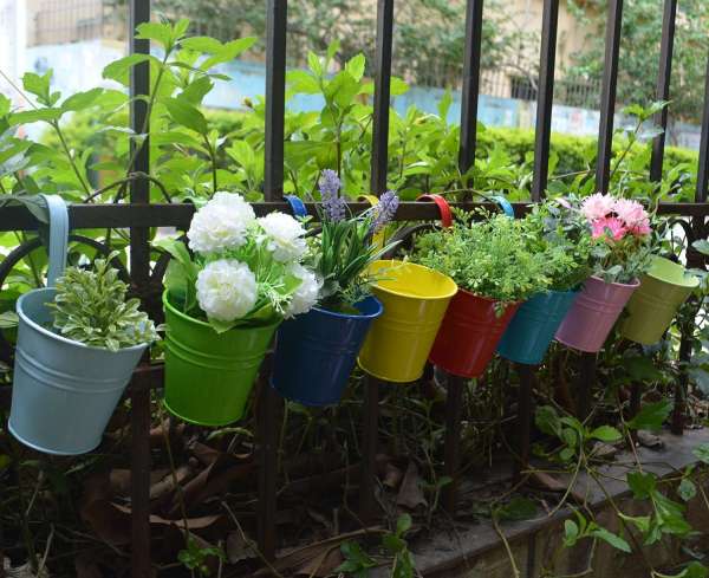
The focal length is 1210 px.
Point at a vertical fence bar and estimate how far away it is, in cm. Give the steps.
Location: (369, 449)
Edges: (365, 523), (371, 376)
Size in the image = sqrt((371 - 365)^2 + (523 - 376)^2) = 147 px
Real size: about 17.6 cm
Distance = focal length * real size / size in the image = 1210 * 17.6 / 147 = 144.9 cm
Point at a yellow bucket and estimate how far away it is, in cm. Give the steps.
Location: (404, 319)
Edges: (388, 381), (420, 265)
Size in the image = sqrt((420 - 388)^2 + (381 - 265)^2) = 120 px
Real size: about 12.8 cm
Distance = focal length * real size / size in the image = 1210 * 12.8 / 120 = 129.1 cm
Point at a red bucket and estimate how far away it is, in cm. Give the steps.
Location: (469, 335)
Edges: (447, 370), (493, 299)
Size in the image = sqrt((493 - 447)^2 + (370 - 299)^2) = 85 px
Real size: about 9.5 cm
Distance = focal length * real size / size in the image = 1210 * 9.5 / 85 = 135.2 cm
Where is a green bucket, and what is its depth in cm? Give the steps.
Location: (210, 368)
Edges: (210, 325), (210, 424)
Size in the image = 424 - 325 = 99 px
Real size: about 9.4 cm
Distance = focal length * real size / size in the image = 1210 * 9.4 / 99 = 114.9 cm
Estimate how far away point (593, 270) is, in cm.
146.1
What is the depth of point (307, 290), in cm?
113.0
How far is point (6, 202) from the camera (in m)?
1.143
